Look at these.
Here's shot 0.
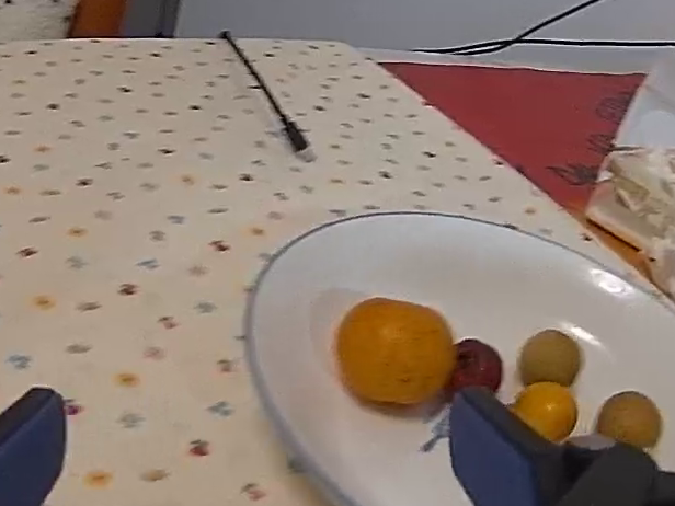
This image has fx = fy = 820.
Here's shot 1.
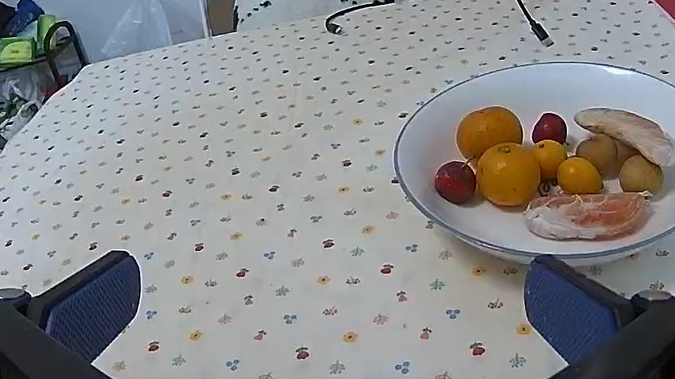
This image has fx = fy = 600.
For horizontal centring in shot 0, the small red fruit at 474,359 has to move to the left.
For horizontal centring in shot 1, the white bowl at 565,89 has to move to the left.
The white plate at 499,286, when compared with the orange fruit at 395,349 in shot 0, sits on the right.
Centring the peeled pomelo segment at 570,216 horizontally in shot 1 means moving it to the left.
